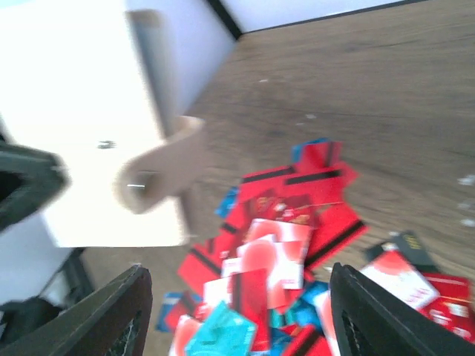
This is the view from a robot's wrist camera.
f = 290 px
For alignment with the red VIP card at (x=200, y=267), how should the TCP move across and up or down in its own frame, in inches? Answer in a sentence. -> The sideways and vertical offset from the gripper's axis to the red VIP card at (x=200, y=267) is 2.3in to the left and 9.1in down.
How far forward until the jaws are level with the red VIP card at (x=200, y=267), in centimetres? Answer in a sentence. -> For the fingertips to be even with the red VIP card at (x=200, y=267), the arm must advance 26.2cm.
